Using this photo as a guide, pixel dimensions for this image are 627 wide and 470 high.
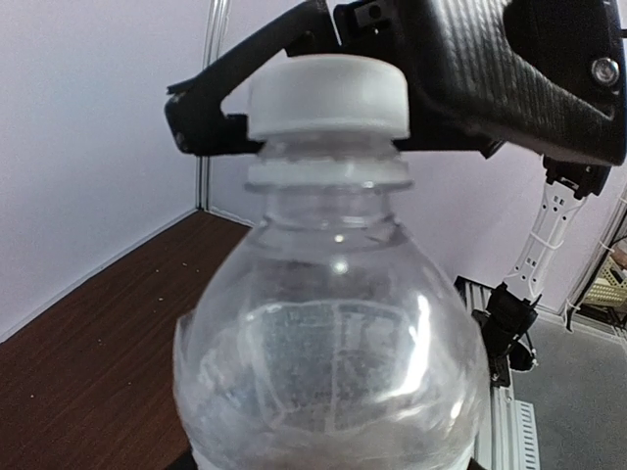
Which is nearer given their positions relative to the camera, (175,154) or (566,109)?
(566,109)

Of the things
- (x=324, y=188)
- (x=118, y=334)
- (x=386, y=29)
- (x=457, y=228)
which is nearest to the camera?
(x=324, y=188)

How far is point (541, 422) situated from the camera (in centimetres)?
40.8

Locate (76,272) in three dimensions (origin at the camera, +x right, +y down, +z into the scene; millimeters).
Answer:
(-475, 54, 517)

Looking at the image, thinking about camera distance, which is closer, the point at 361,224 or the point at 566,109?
the point at 566,109

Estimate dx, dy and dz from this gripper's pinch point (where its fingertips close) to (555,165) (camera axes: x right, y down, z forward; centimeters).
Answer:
(32.0, -16.1, 27.4)

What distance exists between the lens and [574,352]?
0.565m

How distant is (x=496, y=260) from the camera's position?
2.356 ft

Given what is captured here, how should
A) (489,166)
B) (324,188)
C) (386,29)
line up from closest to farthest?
(324,188), (386,29), (489,166)

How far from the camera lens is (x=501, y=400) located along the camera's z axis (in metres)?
0.448

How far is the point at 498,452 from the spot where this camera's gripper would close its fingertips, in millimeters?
444

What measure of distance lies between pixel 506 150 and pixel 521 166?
0.050m

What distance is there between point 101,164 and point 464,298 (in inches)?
32.10

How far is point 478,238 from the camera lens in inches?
27.96

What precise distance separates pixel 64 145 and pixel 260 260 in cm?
57.9

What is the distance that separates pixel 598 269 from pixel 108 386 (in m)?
0.982

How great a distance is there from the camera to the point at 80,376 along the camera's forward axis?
13.96 inches

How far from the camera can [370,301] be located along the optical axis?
61 millimetres

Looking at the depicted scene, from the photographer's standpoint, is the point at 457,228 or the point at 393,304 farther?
the point at 457,228

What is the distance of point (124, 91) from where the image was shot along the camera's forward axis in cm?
51.2

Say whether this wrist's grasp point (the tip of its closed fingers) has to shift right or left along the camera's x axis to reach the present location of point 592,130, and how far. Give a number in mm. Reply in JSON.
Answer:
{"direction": "right", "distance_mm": 49}

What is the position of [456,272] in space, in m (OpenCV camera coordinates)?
(0.329, 0.068, 0.764)

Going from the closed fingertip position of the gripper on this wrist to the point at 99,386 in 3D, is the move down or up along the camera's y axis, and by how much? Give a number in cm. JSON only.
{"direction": "down", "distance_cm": 14.1}

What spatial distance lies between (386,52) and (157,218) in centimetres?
74.7

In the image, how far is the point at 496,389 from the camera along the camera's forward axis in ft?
1.541

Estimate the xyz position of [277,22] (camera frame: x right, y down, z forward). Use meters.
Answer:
(-0.014, -0.072, 0.089)

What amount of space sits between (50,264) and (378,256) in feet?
2.074
